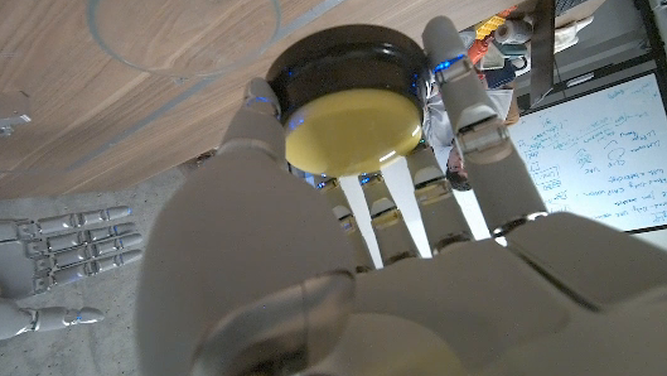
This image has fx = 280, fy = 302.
depth separation pixel (106, 144) to pixel (631, 54) (m): 1.1
depth separation pixel (54, 317) to pixel (639, 104) (m): 1.2
depth separation pixel (343, 78) to pixel (586, 58) (m): 1.6
camera range to pixel (619, 77) (m): 1.6
pixel (619, 77)–pixel (343, 78) distance (m): 2.3
